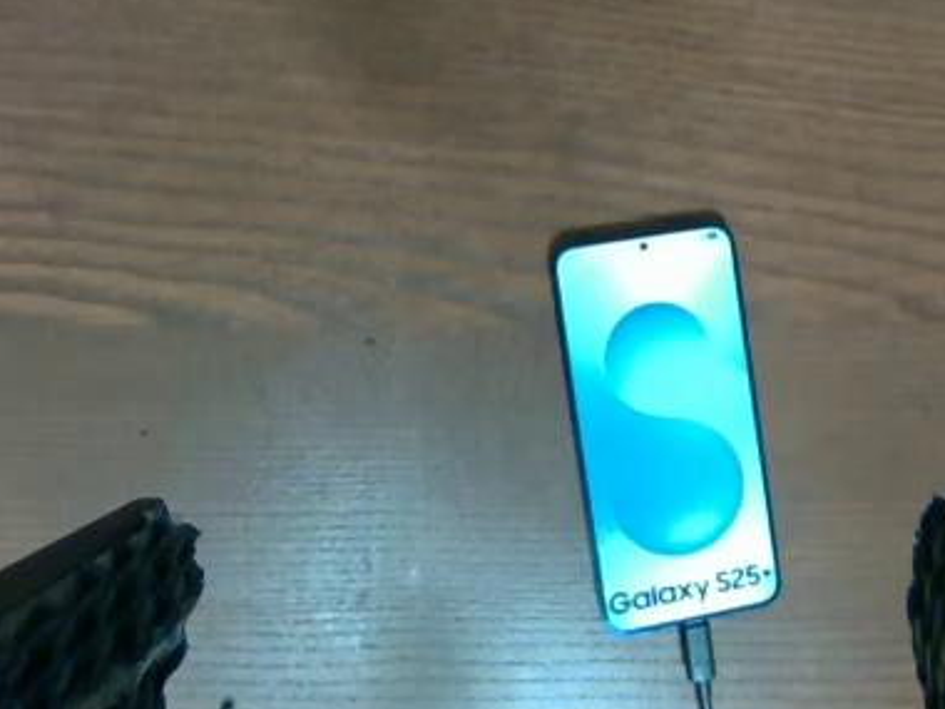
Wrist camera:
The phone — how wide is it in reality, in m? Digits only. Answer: 0.073
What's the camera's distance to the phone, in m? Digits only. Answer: 0.319
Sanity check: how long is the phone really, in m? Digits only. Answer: 0.159
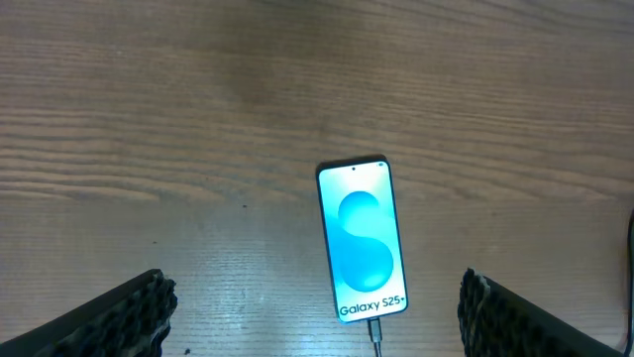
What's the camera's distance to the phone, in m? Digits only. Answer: 0.319
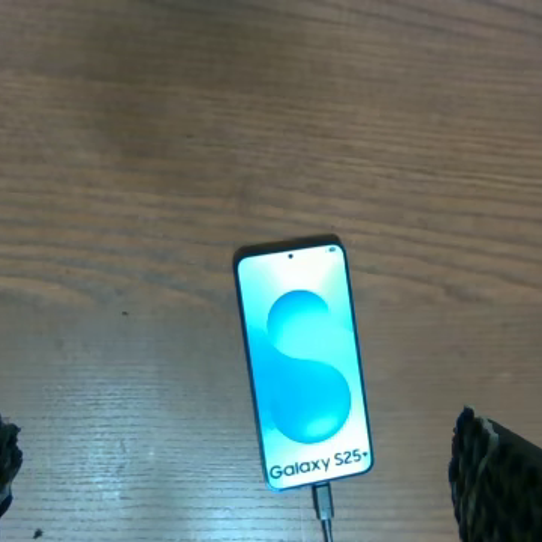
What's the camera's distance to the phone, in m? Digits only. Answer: 0.319
